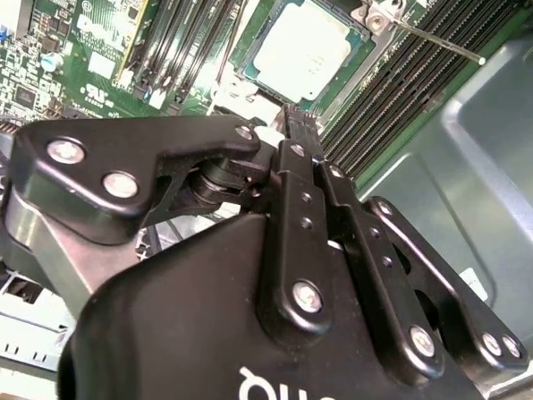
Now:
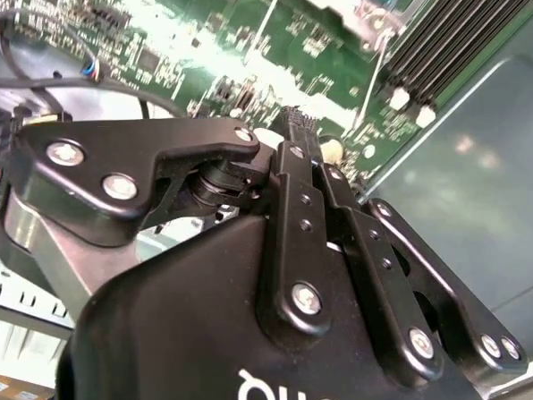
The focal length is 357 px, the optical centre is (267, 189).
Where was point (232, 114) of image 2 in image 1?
hidden
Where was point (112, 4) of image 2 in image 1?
[78, 108]
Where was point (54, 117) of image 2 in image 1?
hidden
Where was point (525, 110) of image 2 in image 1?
[413, 206]
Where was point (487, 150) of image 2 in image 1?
hidden
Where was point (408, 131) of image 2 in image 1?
hidden
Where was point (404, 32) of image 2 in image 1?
[324, 130]
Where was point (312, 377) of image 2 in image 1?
on the gripper
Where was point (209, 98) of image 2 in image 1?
hidden
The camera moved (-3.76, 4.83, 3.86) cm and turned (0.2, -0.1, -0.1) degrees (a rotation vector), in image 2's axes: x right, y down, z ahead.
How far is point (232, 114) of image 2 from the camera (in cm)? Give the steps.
Match in image 1: hidden, so can't triangulate
Estimated depth ≈ 21.3 cm
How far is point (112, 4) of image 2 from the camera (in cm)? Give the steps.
Match in image 1: (78, 108)
Lens distortion: small
Without the rotation = (78, 108) rotated by (-0.2, 0.1, 0.1) degrees = (79, 109)
Shift in y = 109 − 4 = 105 px
Pixels from centre = 109 − 189 = -80 px
Depth = (focal length × move down − pixels from centre × move ahead) / shift = (357 × 4.83 − (-80) × 3.86) / 105 = (1724.31 − (-308.8)) / 105 = 2033.11 / 105 = 19.4 cm
